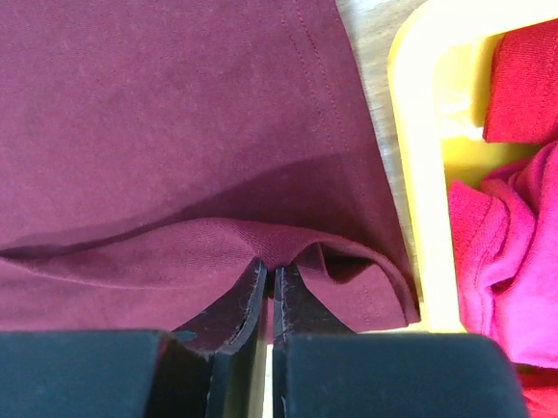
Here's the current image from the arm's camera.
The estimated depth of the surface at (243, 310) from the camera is 9.0 cm.
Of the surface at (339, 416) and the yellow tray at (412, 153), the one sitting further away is the yellow tray at (412, 153).
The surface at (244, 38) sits 16.9 cm from the camera.
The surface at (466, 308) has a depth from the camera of 16.3 cm.
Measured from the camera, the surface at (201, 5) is 16.4 cm away.
